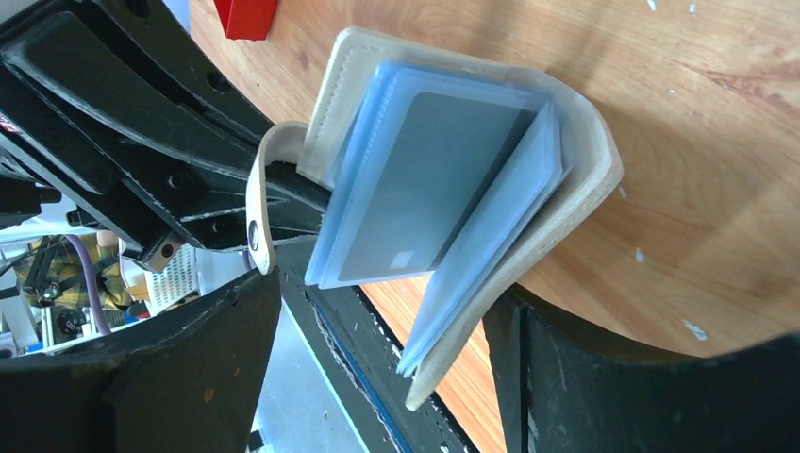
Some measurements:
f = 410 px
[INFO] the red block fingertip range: 10.3 in
